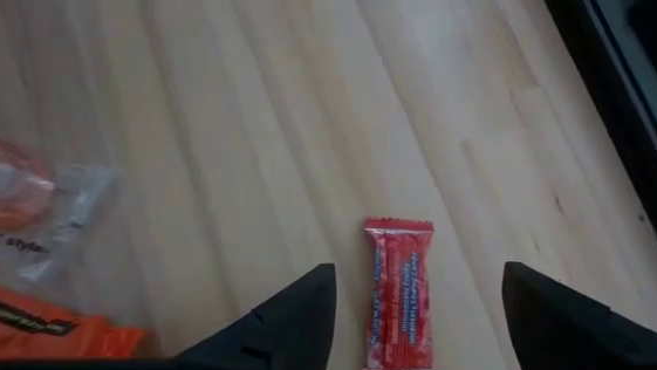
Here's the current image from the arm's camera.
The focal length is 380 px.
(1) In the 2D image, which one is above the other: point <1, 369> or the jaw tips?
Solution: In the 2D image, the jaw tips are above point <1, 369>.
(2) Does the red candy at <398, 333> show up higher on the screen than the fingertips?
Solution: No.
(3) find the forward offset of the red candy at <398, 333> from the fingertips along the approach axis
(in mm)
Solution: The red candy at <398, 333> is 21 mm ahead.
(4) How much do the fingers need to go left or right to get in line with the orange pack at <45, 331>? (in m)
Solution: Close to 0.096 m to the left.
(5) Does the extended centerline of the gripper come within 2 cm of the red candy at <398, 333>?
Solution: no
